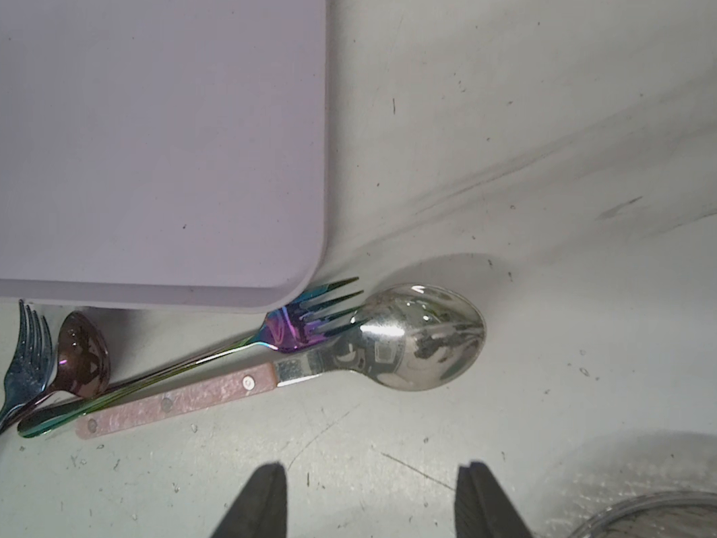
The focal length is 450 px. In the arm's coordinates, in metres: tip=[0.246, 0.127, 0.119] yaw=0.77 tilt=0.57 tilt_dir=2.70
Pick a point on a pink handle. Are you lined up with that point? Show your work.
Pink handle: pixel (416, 335)
Where the gripper would land: (426, 383)
Gap right in the picture ≈ -0.004 m
Gap up in the picture ≈ 0.018 m
Picture right, in the arm's axes = (cos(yaw), sin(yaw)) = (cos(0.77), sin(0.77)) = (0.718, 0.696)
Picture up, in the arm's axes = (-sin(yaw), cos(yaw)) = (-0.696, 0.718)
Move = gap right · picture right + gap up · picture up = -0.004 · (0.718, 0.696) + 0.018 · (-0.696, 0.718) = (-0.015, 0.010) m
Target = tip + move = (0.246, 0.127) + (-0.015, 0.010) = (0.231, 0.137) m
Length of the move = √((-0.015)² + 0.010²) = 0.018 m
Lined up (within 0.02 m)? 0.018 < 0.02, so yes
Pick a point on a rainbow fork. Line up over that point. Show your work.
Rainbow fork: pixel (303, 316)
Where the gripper would land: (426, 383)
Gap right in the picture ≈ -0.058 m
Gap up in the picture ≈ 0.021 m
Picture right, in the arm's axes = (cos(yaw), sin(yaw)) = (cos(0.77), sin(0.77)) = (0.718, 0.696)
Picture up, in the arm's axes = (-sin(yaw), cos(yaw)) = (-0.696, 0.718)
Move = gap right · picture right + gap up · picture up = -0.058 · (0.718, 0.696) + 0.021 · (-0.696, 0.718) = (-0.056, -0.025) m
Target = tip + move = (0.246, 0.127) + (-0.056, -0.025) = (0.190, 0.102) m
Length of the move = √((-0.056)² + (-0.025)²) = 0.061 m
Lined up before moving (within 0.02 m)? 0.061 ≥ 0.02, so no
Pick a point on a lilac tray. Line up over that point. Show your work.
Lilac tray: pixel (94, 104)
Where the gripper would land: (426, 383)
Gap right in the picture ≈ -0.174 m
Gap up in the picture ≈ 0.120 m
Picture right, in the arm's axes = (cos(yaw), sin(yaw)) = (cos(0.77), sin(0.77)) = (0.718, 0.696)
Picture up, in the arm's axes = (-sin(yaw), cos(yaw)) = (-0.696, 0.718)
Move = gap right · picture right + gap up · picture up = -0.174 · (0.718, 0.696) + 0.120 · (-0.696, 0.718) = (-0.208, -0.035) m
Target = tip + move = (0.246, 0.127) + (-0.208, -0.035) = (0.038, 0.092) m
Length of the move = √((-0.208)² + (-0.035)²) = 0.211 m
Lined up before moving (within 0.02 m)? 0.211 ≥ 0.02, so no
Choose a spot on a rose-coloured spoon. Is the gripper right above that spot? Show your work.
Rose-coloured spoon: pixel (84, 354)
Where the gripper would land: (426, 383)
Gap right in the picture ≈ -0.170 m
Gap up in the picture ≈ 0.002 m
Picture right, in the arm's axes = (cos(yaw), sin(yaw)) = (cos(0.77), sin(0.77)) = (0.718, 0.696)
Picture up, in the arm's axes = (-sin(yaw), cos(yaw)) = (-0.696, 0.718)
Move = gap right · picture right + gap up · picture up = -0.170 · (0.718, 0.696) + 0.002 · (-0.696, 0.718) = (-0.123, -0.117) m
Target = tip + move = (0.246, 0.127) + (-0.123, -0.117) = (0.123, 0.010) m
Length of the move = √((-0.123)² + (-0.117)²) = 0.170 m
Lined up (within 0.02 m)? 0.170 ≥ 0.02, so no
